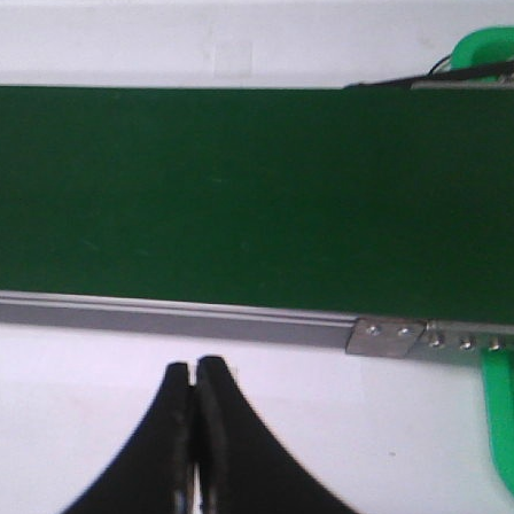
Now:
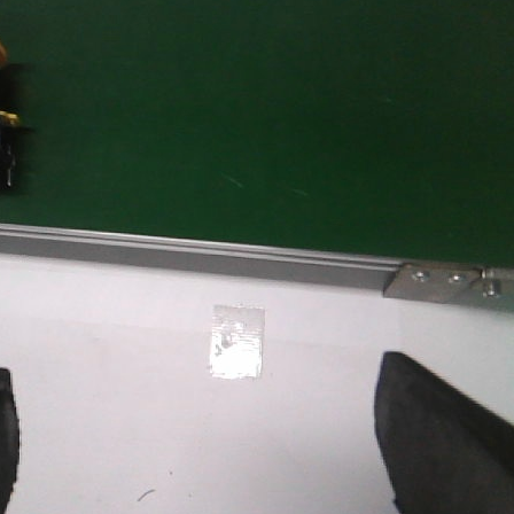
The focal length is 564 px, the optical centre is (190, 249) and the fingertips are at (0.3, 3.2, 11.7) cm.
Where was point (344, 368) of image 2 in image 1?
[319, 422]
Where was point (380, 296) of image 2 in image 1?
[343, 353]
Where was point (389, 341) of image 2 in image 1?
[355, 394]
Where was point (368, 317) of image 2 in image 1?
[335, 373]
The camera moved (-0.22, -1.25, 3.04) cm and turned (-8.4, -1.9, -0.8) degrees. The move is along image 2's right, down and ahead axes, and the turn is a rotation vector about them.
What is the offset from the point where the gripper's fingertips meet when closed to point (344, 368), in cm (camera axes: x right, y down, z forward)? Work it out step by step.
Match in image 1: (319, 422)
Lens distortion: small
Corrected for the turn = (319, 422) rotated by (8.4, 1.9, 0.8) degrees = (332, 338)
Disparity in y = 338 − 368 = -30 px
Pixels from centre = 338 − 249 = 89 px
Depth = (focal length × move down − pixels from centre × move ahead) / disparity = (564 × (-1.25) − 89 × 3.04) / (-30) = (-705 − 270.56) / (-30) = -975.56 / (-30) = 32.5 cm
Right of the camera = (x − centre x) × depth / focal length = (344 − 190) × 32.5 / 564 = 8.9 cm
Down from the camera = (y − centre y) × depth / focal length = (368 − 249) × 32.5 / 564 = 6.9 cm
From the fingertips = (right, down, depth) − fingertips = (8.9, 6.9, 32.5) − (0.3, 3.2, 11.7) = (8.6, 3.7, 20.8) cm
Between the fingers? no
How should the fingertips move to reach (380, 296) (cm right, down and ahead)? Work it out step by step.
Match in image 1: (343, 353)
Lens distortion: small
Corrected for the turn = (343, 353) rotated by (8.4, 1.9, 0.8) degrees = (360, 272)
Disparity in y = 272 − 296 = -24 px
Pixels from centre = 272 − 249 = 23 px
Depth = (focal length × move down − pixels from centre × move ahead) / disparity = (564 × (-1.25) − 23 × 3.04) / (-24) = (-705 − 69.92) / (-24) = -774.92 / (-24) = 32.3 cm
Right of the camera = (x − centre x) × depth / focal length = (380 − 190) × 32.3 / 564 = 10.9 cm
Down from the camera = (y − centre y) × depth / focal length = (296 − 249) × 32.3 / 564 = 2.7 cm
From the fingertips = (right, down, depth) − fingertips = (10.9, 2.7, 32.3) − (0.3, 3.2, 11.7) = (10.6, -0.5, 20.6) cm
Between the fingers? no
